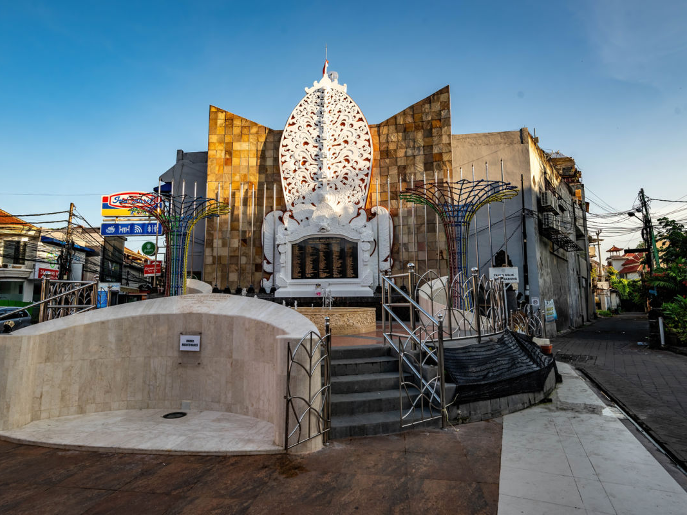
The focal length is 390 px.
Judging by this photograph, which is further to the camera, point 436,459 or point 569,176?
point 569,176

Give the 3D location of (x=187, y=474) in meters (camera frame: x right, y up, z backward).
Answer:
(-1.46, -2.02, -3.55)

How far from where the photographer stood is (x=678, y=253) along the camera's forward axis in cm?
1437

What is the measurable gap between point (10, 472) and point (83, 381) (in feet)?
6.68

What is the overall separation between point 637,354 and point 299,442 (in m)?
12.6

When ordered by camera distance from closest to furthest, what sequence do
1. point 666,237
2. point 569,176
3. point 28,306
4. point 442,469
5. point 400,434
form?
point 442,469
point 400,434
point 28,306
point 666,237
point 569,176

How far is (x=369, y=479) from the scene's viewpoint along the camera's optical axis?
347 cm

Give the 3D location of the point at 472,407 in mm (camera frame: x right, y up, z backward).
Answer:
(1745, -2024, -5272)

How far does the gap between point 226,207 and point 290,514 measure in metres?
13.3

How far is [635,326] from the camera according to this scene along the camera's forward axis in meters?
24.0

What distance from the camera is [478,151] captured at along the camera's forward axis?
17171mm

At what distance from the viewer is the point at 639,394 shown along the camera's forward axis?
272 inches

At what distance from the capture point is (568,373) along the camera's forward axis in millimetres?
8880

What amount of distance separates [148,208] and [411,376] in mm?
10796

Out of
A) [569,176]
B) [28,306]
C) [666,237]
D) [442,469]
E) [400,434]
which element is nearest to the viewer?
[442,469]

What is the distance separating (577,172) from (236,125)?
1074 inches

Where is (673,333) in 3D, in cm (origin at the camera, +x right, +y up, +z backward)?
(1106, -253, -1327)

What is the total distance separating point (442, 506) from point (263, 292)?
43.3ft

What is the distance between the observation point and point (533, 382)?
6.14 metres

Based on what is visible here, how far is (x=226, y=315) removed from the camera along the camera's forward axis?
5.73 metres

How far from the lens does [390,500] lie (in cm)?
312

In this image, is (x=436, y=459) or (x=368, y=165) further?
(x=368, y=165)

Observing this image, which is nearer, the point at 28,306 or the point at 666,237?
the point at 28,306
